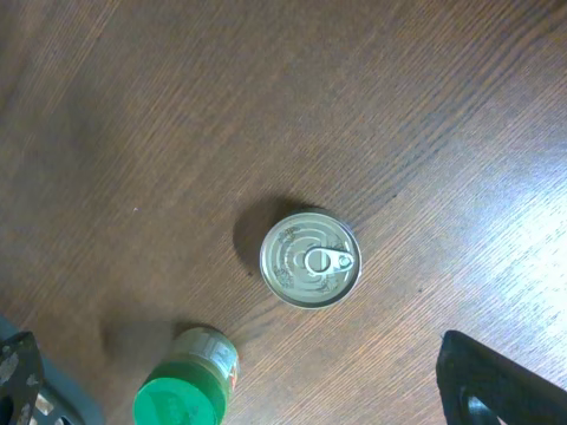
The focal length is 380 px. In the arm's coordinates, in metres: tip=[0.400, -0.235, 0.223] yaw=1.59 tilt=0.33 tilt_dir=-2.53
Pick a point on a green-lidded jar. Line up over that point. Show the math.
Green-lidded jar: at (183, 394)
Where the gripper would land: (294, 217)
Gap right in the image ≈ -0.071 m
Gap up in the image ≈ -0.124 m
Image right, in the arm's axes = (cos(yaw), sin(yaw)) = (cos(1.59), sin(1.59)) = (-0.019, 1.000)
Image up, in the arm's axes = (-sin(yaw), cos(yaw)) = (-1.000, -0.019)
Move = gap right * image right + gap up * image up = -0.071 * (-0.019, 1.000) + (-0.124) * (-1.000, -0.019) = (0.125, -0.069) m
New position = tip + move = (0.400, -0.235) + (0.125, -0.069) = (0.525, -0.304) m
Length of the move = sqrt(0.125^2 + (-0.069)^2) = 0.143 m
Already lined up (within 0.02 m)? 0.143 >= 0.02, so no
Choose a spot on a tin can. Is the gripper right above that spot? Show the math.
Tin can: at (310, 255)
Where the gripper would land: (294, 217)
Gap right in the image ≈ 0.012 m
Gap up in the image ≈ -0.028 m
Image right, in the arm's axes = (cos(yaw), sin(yaw)) = (cos(1.59), sin(1.59)) = (-0.019, 1.000)
Image up, in the arm's axes = (-sin(yaw), cos(yaw)) = (-1.000, -0.019)
Move = gap right * image right + gap up * image up = 0.012 * (-0.019, 1.000) + (-0.028) * (-1.000, -0.019) = (0.028, 0.013) m
New position = tip + move = (0.400, -0.235) + (0.028, 0.013) = (0.428, -0.222) m
Length of the move = sqrt(0.028^2 + 0.013^2) = 0.031 m
Lined up (within 0.02 m)? 0.031 >= 0.02, so no
